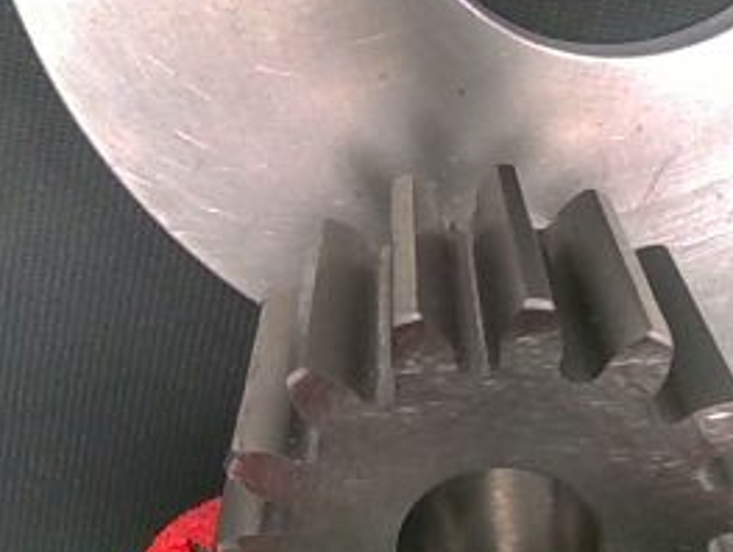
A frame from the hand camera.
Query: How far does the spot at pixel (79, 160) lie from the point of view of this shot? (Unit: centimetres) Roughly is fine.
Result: 13cm.
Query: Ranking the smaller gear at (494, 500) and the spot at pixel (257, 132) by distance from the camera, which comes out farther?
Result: The spot at pixel (257, 132).
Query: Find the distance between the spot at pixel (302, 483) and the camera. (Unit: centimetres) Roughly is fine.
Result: 8cm.
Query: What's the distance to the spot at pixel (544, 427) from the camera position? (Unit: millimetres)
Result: 76mm.
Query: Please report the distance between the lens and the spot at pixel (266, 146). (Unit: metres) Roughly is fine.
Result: 0.12m.
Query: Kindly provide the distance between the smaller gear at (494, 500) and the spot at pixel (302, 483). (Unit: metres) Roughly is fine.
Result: 0.02m.
